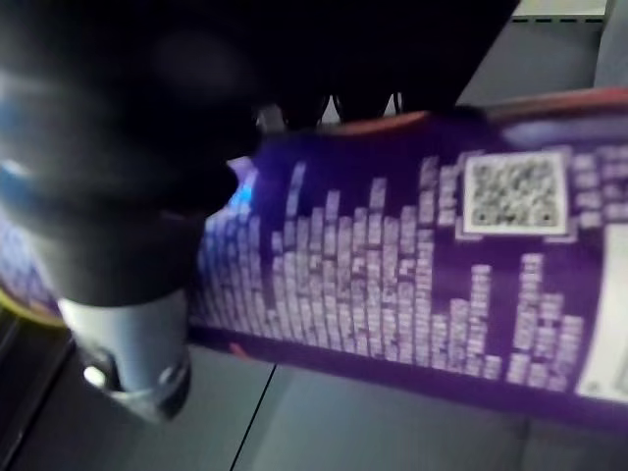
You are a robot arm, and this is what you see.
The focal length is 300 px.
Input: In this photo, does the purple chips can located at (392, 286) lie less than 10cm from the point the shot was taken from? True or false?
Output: true
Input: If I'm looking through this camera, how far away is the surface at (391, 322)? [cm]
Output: Depth: 6.1cm.
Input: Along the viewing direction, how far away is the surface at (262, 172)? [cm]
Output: The surface at (262, 172) sits about 7.2cm away.
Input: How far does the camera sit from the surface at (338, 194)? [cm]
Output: Around 6.5cm.
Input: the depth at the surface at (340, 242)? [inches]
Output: I'd estimate 2.4in.
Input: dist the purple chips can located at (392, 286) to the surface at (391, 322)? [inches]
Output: Best guess: 0.3in.
